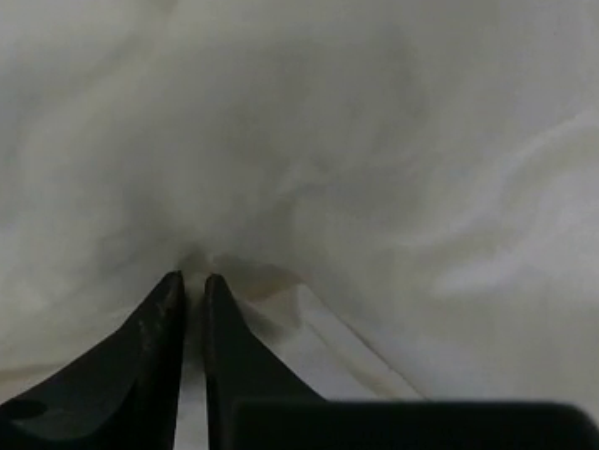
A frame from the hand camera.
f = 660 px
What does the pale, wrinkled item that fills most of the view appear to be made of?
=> Woven fabric
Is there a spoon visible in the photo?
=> No, there is no spoon visible in the photo.
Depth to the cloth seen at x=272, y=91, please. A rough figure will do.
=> Roughly 134 millimetres.
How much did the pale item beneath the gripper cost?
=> The price of the item cannot be determined from the photo.
